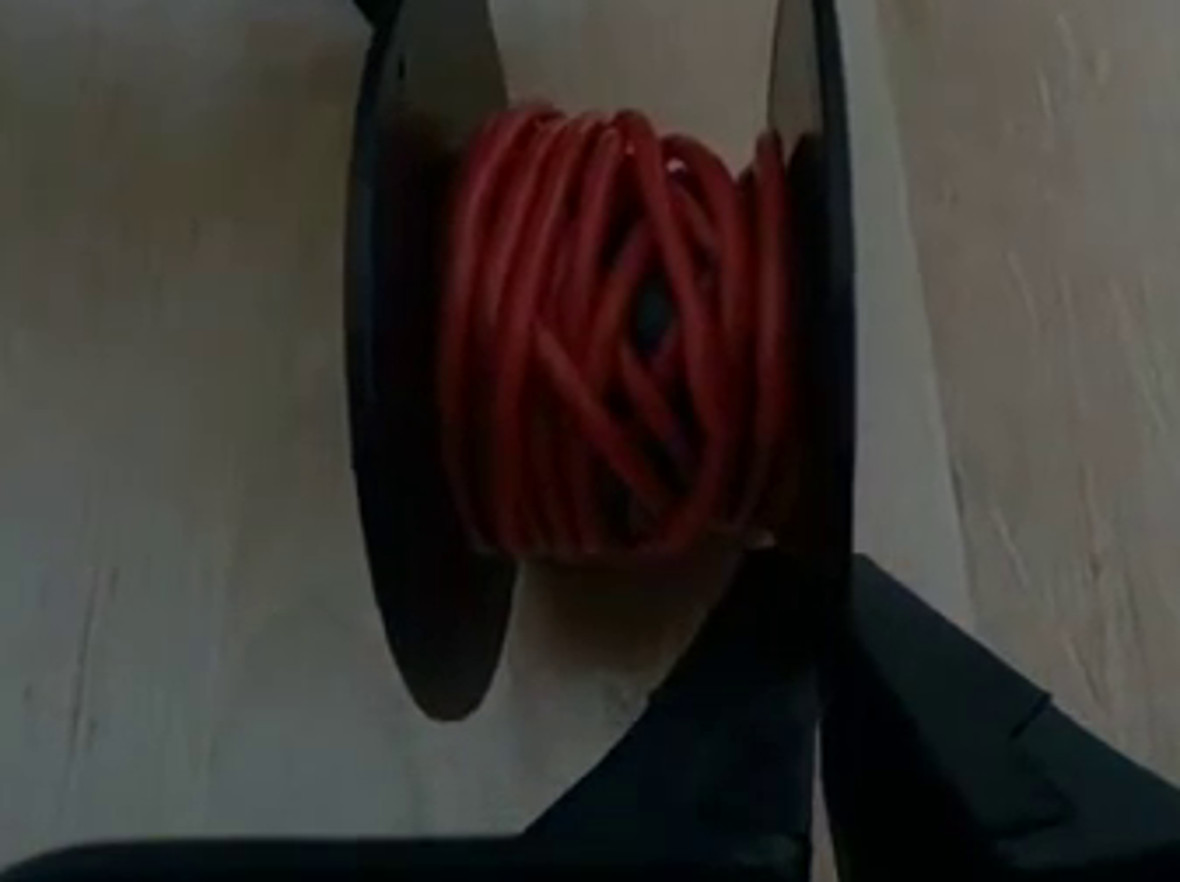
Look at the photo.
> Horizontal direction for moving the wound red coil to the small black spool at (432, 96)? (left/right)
left
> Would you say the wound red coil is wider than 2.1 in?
no
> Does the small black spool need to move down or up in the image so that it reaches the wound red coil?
down
